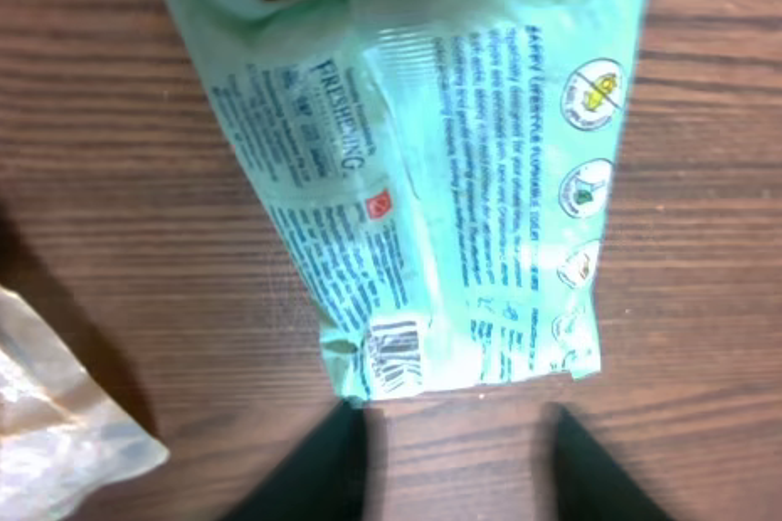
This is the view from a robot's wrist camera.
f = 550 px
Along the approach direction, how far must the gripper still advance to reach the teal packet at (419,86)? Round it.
In the gripper's forward direction, the gap from the tips to the teal packet at (419,86) measures 2 cm.
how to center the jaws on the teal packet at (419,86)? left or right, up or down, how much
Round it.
The planar move that aligns the end effector with the teal packet at (419,86) is 0 cm to the left and 5 cm up.
